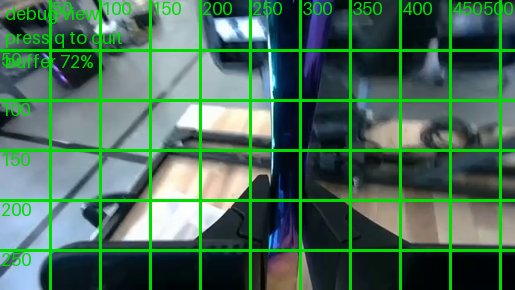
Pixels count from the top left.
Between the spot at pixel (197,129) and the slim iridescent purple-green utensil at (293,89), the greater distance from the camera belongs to the spot at pixel (197,129).
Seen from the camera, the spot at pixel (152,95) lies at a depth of 2.62 m.
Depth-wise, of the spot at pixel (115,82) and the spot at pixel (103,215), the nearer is the spot at pixel (103,215).
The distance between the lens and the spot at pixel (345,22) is 0.16 m.
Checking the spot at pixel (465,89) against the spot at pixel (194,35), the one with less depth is the spot at pixel (465,89).
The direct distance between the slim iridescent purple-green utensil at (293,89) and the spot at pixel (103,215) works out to 0.57 m.
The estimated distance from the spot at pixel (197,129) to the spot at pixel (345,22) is 0.55 m.
